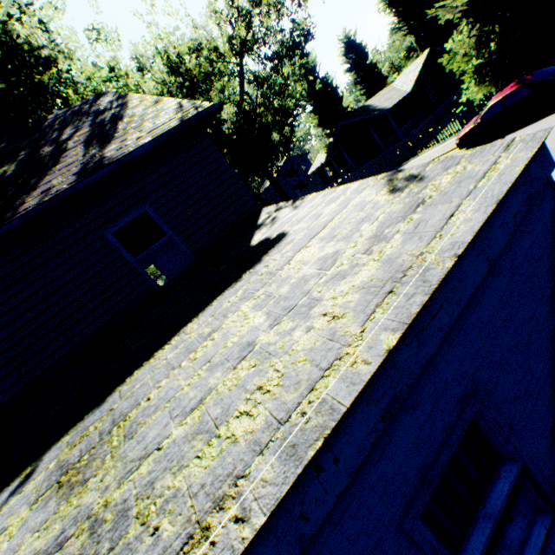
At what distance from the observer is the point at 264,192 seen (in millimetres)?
66188

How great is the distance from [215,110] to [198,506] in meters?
6.82

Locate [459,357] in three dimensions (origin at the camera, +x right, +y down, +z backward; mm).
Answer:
(1251, 552, -1910)

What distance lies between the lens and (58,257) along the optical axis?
5148 millimetres

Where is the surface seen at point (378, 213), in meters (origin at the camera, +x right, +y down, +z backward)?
(1.05, -0.66, -2.89)

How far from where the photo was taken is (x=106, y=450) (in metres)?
2.21

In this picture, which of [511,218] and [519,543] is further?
[519,543]

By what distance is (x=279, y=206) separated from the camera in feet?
19.4

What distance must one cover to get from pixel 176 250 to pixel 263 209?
402 inches

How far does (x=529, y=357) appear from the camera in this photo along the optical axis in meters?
2.24

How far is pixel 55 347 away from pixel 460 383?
617 cm

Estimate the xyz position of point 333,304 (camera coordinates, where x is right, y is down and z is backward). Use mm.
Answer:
(417, 203, -2066)

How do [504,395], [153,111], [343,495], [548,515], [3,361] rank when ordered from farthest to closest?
[153,111] → [3,361] → [548,515] → [504,395] → [343,495]

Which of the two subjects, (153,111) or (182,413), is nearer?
(182,413)

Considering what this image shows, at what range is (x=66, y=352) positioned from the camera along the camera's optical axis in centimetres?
510

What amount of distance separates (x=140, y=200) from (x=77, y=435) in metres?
4.48

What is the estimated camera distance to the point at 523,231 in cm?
233

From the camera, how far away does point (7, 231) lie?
14.9 ft

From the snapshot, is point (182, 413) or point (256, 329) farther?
point (256, 329)

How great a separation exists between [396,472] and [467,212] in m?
1.82

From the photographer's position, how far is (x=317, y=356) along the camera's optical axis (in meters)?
1.73

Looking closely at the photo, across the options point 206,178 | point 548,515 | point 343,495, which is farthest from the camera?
point 206,178

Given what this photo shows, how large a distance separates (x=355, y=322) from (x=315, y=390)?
1.69ft
